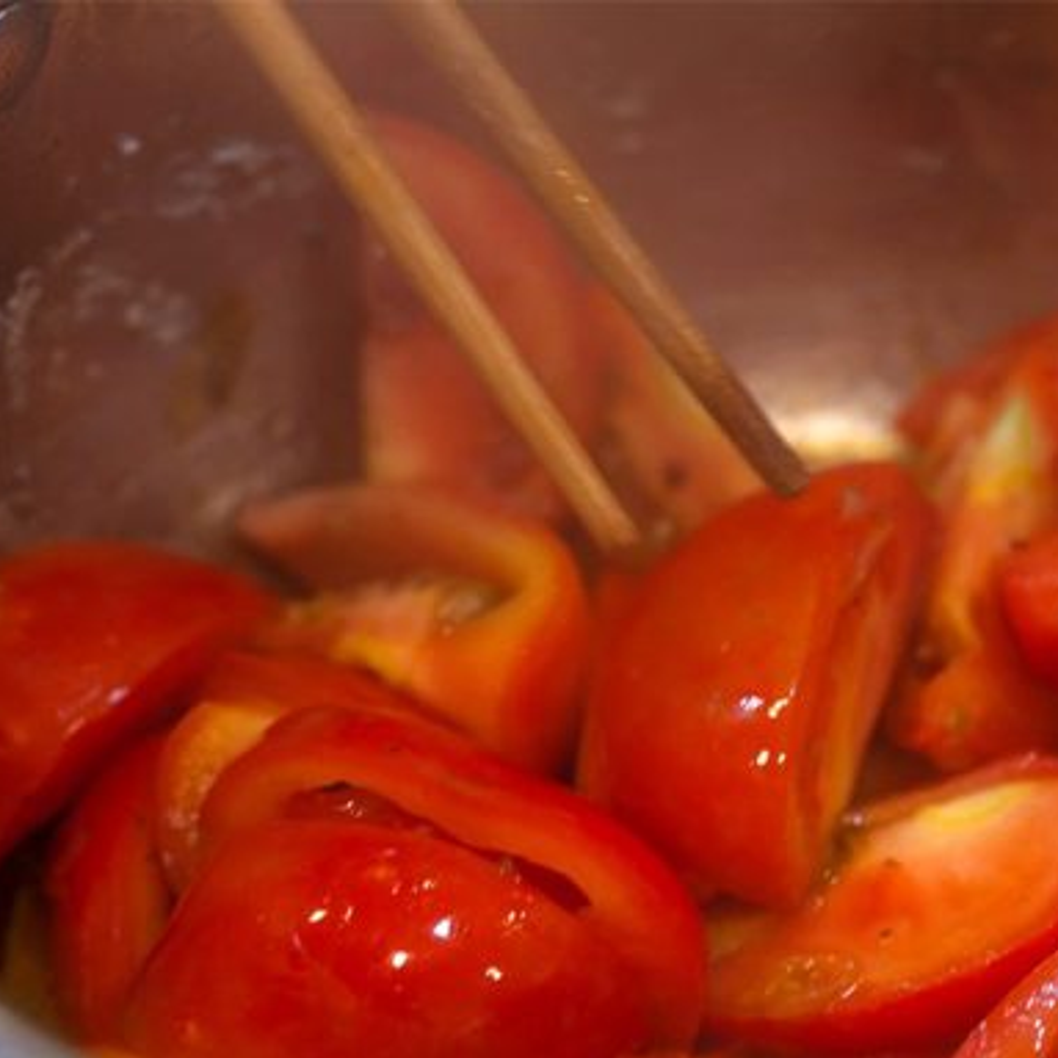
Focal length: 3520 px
(1) Quick one: depth of the tomato flesh seen at column 377, row 970?
Solution: roughly 13.4 inches
